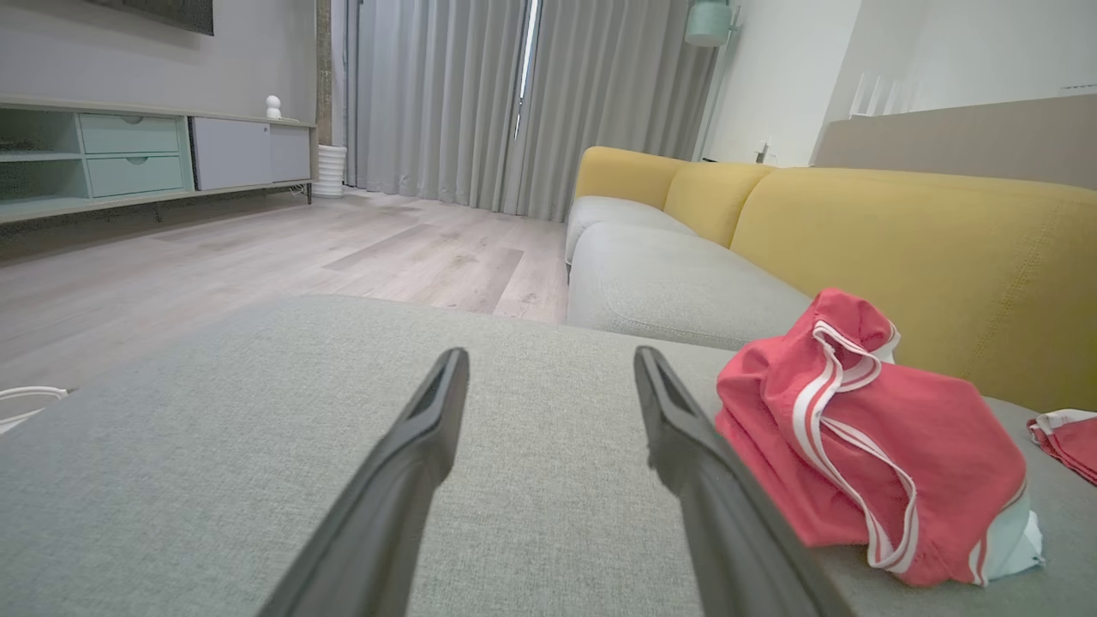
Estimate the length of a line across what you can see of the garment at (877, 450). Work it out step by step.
True size ≈ 18.3 cm
Edges: (788, 333), (980, 585)
Apparent size = √((980 - 788)² + (585 - 333)²) = 317 px
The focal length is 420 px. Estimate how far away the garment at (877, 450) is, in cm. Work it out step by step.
Distance from the camera = focal length × true size / apparent size = 420 × 18.3 / 317 = 24.2 cm
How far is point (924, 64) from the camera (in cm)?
153.6
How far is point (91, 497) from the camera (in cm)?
20.5
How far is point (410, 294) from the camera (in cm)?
155.7
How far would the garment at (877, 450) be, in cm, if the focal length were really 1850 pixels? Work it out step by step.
Distance from the camera = focal length × true size / apparent size = 1850 × 18.3 / 317 = 106.8 cm
